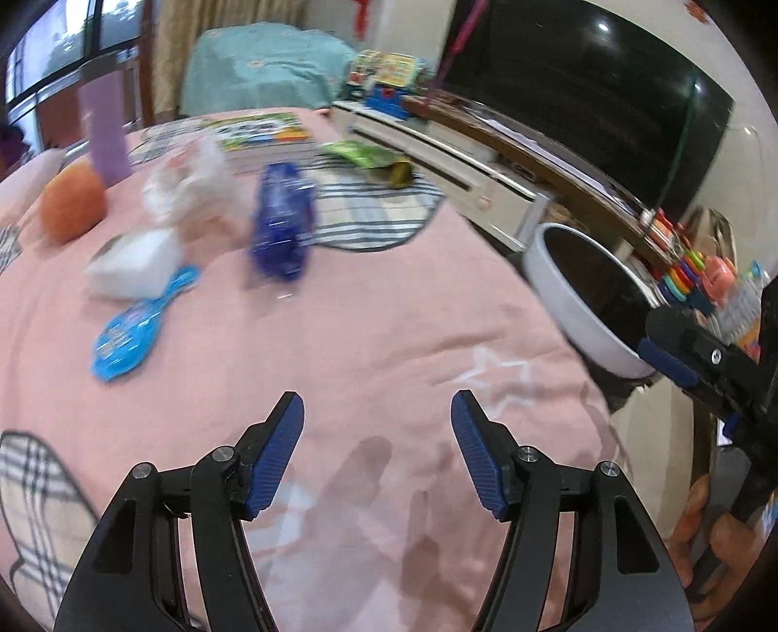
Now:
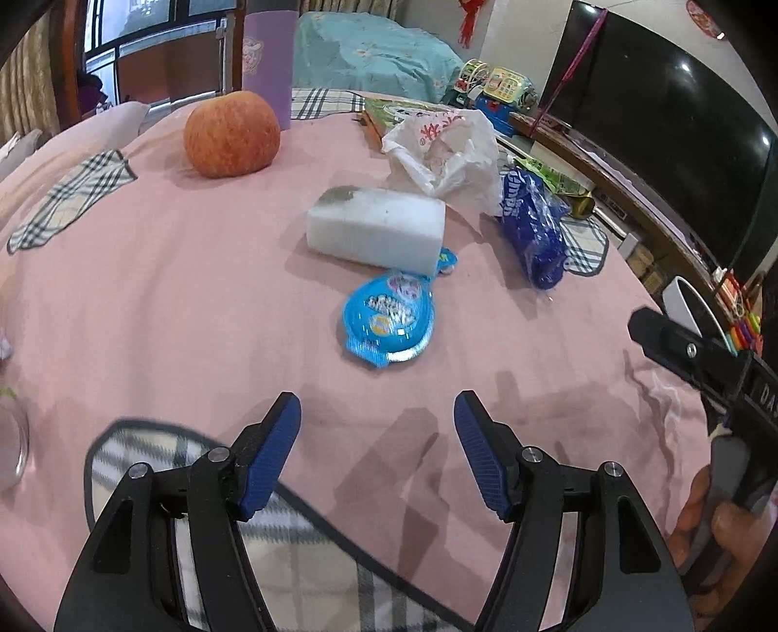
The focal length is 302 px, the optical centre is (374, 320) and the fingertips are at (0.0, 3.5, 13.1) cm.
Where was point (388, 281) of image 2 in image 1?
[125, 312]
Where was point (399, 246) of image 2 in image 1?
[130, 281]
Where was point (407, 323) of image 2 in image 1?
[123, 345]
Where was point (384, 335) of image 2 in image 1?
[107, 357]
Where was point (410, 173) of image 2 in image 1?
[150, 210]
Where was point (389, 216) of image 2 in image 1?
[121, 259]
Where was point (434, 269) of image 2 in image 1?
[164, 291]
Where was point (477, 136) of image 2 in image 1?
[202, 155]
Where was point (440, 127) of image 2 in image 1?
[180, 156]
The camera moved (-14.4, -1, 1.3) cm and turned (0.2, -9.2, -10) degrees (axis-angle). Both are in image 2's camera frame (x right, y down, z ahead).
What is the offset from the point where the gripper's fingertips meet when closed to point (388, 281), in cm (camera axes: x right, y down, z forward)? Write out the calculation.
Match in image 1: (125, 312)
Lens distortion: too large to triangulate
Estimated depth ≈ 15.8 cm
Right of the camera = (x − centre x) × depth ÷ focal length = (388 − 374) × 15.8 ÷ 302 = 0.7 cm
Down from the camera = (y − centre y) × depth ÷ focal length = (281 − 320) × 15.8 ÷ 302 = -2.0 cm
Offset = (right, down, depth) − fingertips = (0.7, -2.0, 15.8) − (0.0, 3.5, 13.1) = (0.7, -5.5, 2.7) cm
Would the fingertips close on that exact spot? no
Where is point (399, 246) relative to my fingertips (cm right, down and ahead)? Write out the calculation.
Match in image 1: (130, 281)
Lens distortion: too large to triangulate
Estimated depth ≈ 16.1 cm
Right of the camera = (x − centre x) × depth ÷ focal length = (399 − 374) × 16.1 ÷ 302 = 1.3 cm
Down from the camera = (y − centre y) × depth ÷ focal length = (246 − 320) × 16.1 ÷ 302 = -3.9 cm
Offset = (right, down, depth) − fingertips = (1.3, -3.9, 16.1) − (0.0, 3.5, 13.1) = (1.3, -7.4, 3.0) cm
Would the fingertips close on that exact spot? no
